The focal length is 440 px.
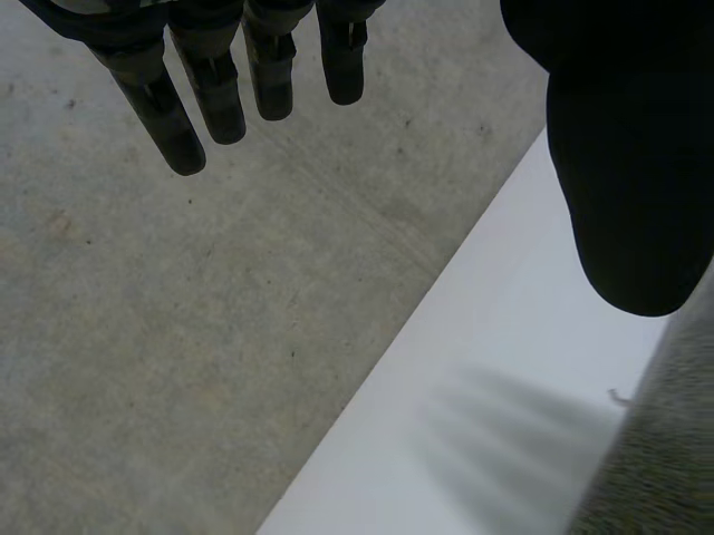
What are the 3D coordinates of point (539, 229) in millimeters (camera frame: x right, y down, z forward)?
(190, -44, 458)

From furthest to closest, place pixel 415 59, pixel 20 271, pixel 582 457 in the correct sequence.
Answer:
pixel 415 59 > pixel 20 271 > pixel 582 457

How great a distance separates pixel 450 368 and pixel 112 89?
1.640ft

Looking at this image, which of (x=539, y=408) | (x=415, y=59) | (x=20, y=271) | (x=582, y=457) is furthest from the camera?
(x=415, y=59)

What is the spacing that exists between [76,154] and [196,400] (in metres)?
0.324

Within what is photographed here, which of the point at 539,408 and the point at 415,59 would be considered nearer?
the point at 539,408

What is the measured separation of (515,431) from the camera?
0.967 feet

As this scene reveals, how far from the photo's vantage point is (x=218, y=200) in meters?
0.546

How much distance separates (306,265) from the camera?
57.3 cm

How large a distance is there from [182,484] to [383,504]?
0.967ft

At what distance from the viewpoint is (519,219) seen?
519 mm

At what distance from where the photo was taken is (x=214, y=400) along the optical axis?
1.773 ft

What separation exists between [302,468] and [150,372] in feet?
0.743

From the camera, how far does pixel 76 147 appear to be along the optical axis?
0.505 m

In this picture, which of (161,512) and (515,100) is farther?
(515,100)

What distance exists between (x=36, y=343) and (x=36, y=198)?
0.541 feet

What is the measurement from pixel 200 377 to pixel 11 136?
1.138 ft

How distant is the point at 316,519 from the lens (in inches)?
17.38

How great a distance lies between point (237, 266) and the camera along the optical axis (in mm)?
550

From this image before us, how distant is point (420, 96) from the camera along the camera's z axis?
2.036 feet

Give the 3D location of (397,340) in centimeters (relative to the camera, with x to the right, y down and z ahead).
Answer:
(5.3, 9.3, 58.9)

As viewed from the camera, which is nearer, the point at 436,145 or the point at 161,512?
the point at 161,512

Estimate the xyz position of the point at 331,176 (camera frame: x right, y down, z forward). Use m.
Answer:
(-0.035, -0.126, 0.585)
